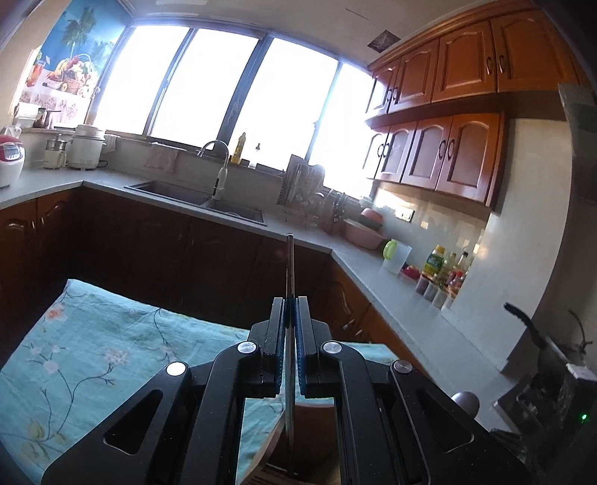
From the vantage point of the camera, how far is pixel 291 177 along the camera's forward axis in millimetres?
1403

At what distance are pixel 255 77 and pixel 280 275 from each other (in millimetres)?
1525

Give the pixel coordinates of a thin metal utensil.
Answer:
[290,269]

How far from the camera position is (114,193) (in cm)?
90.2

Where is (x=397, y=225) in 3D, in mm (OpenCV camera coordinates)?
(792, -144, 1521)

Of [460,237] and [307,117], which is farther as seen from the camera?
[307,117]

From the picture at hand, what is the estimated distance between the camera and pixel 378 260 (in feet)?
4.199

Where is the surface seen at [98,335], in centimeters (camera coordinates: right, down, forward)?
(-31.6, 15.2, 26.6)

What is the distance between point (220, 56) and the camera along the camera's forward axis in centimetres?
135.4

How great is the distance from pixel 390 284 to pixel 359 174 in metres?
1.042

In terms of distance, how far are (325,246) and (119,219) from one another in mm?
1100

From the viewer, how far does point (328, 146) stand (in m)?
1.737

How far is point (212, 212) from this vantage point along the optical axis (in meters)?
1.074

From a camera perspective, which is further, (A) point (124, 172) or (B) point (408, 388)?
(A) point (124, 172)

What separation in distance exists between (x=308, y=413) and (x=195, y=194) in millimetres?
1430

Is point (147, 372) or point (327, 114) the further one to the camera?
point (327, 114)

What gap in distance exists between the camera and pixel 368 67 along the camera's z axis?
1.470 meters

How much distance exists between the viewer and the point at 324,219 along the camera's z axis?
1547mm
